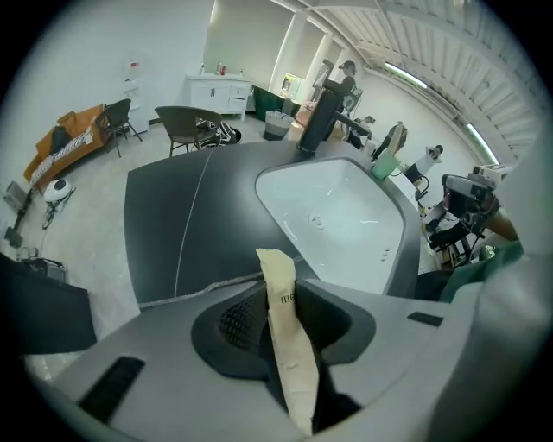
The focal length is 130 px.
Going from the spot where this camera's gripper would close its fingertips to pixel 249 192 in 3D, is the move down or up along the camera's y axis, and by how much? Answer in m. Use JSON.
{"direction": "up", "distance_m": 0.092}

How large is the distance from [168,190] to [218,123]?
3.487ft

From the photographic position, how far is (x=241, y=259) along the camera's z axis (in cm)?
13.6

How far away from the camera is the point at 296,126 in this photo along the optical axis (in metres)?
2.767

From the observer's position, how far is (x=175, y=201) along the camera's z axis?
146 mm

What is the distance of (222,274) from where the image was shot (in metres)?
0.121

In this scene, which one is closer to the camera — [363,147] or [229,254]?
[229,254]

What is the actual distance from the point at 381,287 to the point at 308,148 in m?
0.354

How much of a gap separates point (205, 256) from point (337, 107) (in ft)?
1.205

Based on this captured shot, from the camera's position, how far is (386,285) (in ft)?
0.601

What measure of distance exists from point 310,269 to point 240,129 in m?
2.373

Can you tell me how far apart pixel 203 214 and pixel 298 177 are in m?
0.206

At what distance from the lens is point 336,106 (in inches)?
8.69

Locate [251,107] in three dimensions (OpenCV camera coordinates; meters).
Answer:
(-0.572, -2.317, 2.221)

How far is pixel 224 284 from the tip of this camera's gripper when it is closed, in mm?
63

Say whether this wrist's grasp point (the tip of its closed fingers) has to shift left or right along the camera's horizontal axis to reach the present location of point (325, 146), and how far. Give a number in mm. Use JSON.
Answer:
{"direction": "right", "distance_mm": 157}

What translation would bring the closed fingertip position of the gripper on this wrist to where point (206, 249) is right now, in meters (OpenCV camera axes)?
(-0.085, -0.020, 0.020)

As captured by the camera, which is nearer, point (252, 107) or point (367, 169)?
point (367, 169)

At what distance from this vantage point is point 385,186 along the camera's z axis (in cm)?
42.2

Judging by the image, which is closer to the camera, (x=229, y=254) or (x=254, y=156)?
(x=229, y=254)

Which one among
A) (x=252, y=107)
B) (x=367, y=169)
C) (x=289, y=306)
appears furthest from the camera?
(x=252, y=107)

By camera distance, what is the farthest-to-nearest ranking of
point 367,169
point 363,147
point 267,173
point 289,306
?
point 363,147 > point 367,169 > point 267,173 > point 289,306

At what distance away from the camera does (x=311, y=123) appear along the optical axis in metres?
0.264

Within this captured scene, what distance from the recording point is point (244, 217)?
0.166m

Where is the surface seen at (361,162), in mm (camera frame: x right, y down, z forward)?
(339, -226, 457)

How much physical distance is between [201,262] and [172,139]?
3.909 ft

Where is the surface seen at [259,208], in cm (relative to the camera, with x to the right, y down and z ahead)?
(-2.6, -1.3, 18.0)
